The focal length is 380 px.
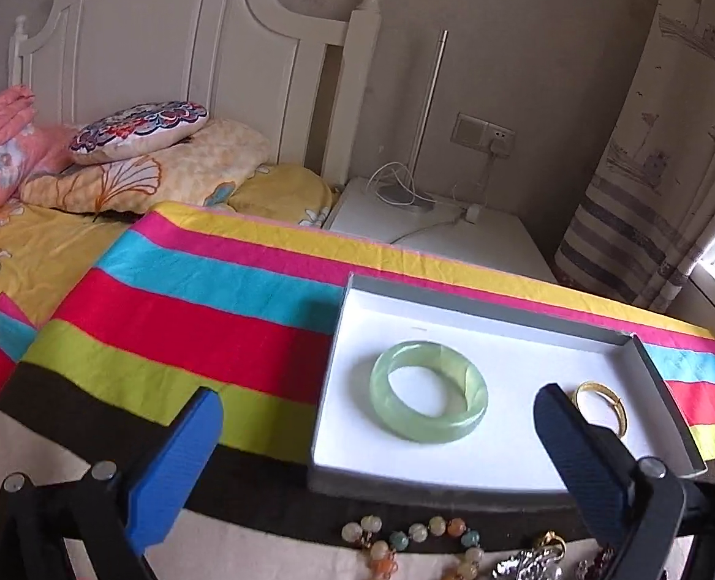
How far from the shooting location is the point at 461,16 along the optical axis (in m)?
0.77

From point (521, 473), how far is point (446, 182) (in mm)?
944

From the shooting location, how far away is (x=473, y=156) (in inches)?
38.75

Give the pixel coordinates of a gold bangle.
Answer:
[601,402]

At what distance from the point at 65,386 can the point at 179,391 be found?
8.3 cm

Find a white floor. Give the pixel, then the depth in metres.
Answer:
[521,383], 0.268 metres

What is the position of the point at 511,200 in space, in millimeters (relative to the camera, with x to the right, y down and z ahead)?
(456, -265, 1033)

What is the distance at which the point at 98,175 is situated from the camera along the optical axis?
2.161ft

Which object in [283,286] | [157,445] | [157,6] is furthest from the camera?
[157,6]

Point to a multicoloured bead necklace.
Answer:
[417,574]

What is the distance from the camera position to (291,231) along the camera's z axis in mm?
403

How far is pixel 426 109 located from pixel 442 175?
0.22 meters

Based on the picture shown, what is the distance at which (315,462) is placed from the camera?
16.0cm

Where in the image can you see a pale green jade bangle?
(429, 399)

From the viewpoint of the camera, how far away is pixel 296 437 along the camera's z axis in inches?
8.11

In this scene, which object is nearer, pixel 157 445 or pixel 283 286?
pixel 157 445

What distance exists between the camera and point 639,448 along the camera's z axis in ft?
0.72

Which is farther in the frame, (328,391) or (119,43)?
(119,43)

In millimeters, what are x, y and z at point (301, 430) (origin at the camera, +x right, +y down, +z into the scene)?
(-33, 83, 211)

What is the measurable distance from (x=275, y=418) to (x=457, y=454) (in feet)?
0.37

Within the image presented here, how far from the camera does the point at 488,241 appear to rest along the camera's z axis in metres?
0.84
